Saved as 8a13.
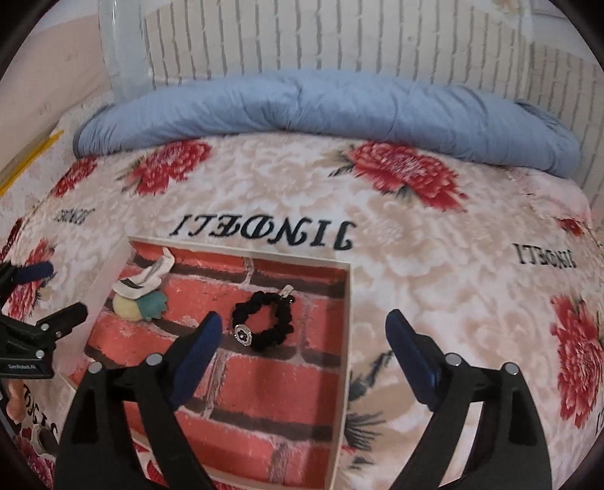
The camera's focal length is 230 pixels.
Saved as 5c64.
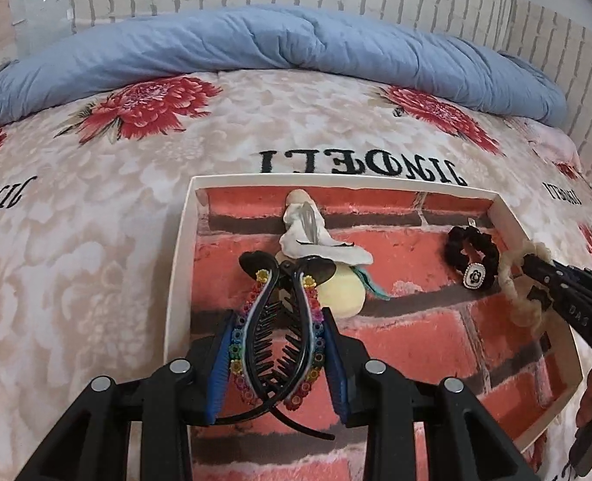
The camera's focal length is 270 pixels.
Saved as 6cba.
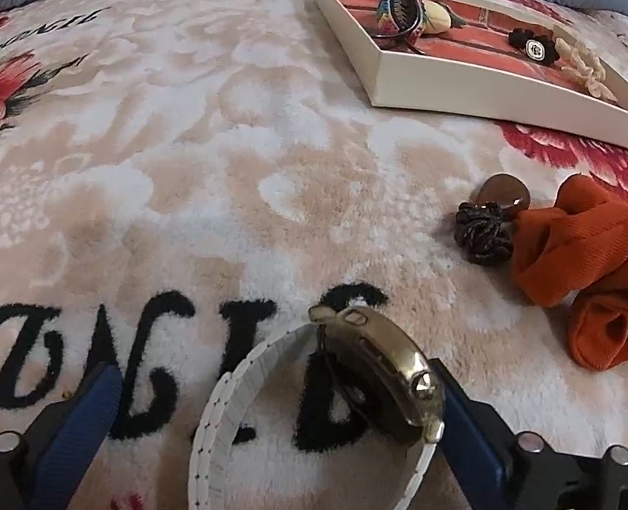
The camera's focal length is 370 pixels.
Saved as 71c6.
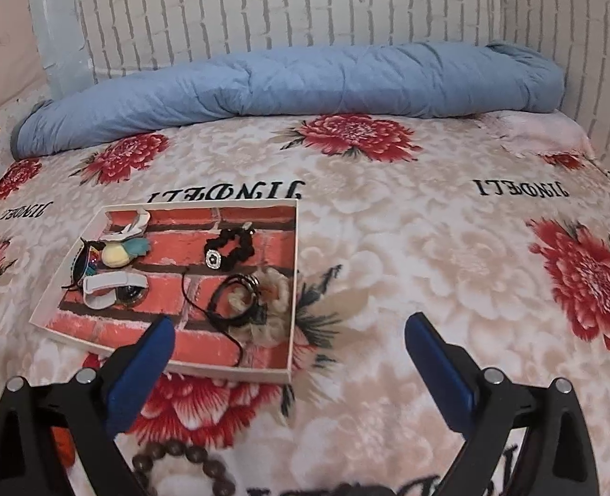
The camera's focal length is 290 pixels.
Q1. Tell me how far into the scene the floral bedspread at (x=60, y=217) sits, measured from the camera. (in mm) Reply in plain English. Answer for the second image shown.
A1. Roughly 186 mm.

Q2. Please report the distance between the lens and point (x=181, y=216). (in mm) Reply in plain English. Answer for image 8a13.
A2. Somewhere near 355 mm.

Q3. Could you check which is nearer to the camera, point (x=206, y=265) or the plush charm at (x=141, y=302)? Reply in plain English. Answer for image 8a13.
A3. Closer: the plush charm at (x=141, y=302)

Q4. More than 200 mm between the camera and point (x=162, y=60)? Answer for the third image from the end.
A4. yes

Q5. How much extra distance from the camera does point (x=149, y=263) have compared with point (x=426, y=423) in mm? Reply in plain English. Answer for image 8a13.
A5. The gap is 131 mm.

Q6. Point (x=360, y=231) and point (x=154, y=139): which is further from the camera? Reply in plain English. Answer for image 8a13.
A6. Point (x=154, y=139), I'd say.

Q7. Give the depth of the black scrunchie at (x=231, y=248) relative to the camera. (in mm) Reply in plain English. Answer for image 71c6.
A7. Estimated at 367 mm.

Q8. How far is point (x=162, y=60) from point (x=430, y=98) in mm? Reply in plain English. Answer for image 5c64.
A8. Around 612 mm.

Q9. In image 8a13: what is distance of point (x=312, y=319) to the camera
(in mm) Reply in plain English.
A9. Its depth is about 240 mm.

